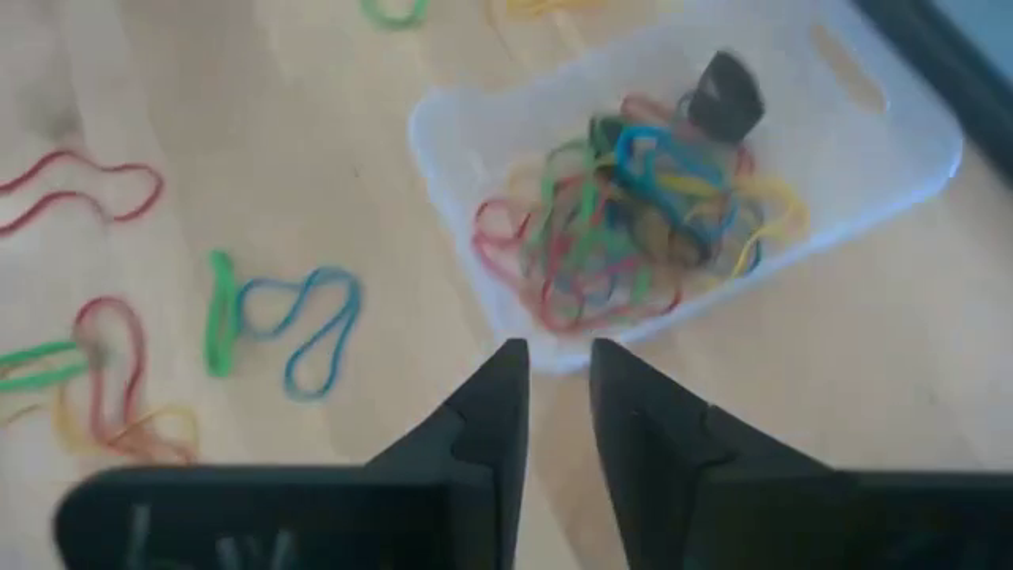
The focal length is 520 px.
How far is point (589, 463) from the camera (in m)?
0.257
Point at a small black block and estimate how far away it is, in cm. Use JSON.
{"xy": [727, 92], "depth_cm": 27.4}
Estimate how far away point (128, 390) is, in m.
0.299
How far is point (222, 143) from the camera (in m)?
0.337
